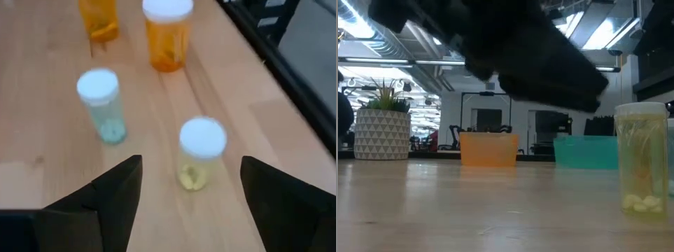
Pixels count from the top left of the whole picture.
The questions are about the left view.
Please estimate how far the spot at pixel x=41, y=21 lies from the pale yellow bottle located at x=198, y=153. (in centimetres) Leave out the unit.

29.4

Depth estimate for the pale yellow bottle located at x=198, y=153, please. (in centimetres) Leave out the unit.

12.2

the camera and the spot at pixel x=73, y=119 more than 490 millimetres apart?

nope

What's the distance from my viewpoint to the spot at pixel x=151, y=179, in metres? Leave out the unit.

0.174

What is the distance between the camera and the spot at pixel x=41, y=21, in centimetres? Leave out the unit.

29.7

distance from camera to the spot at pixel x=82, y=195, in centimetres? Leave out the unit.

6.7

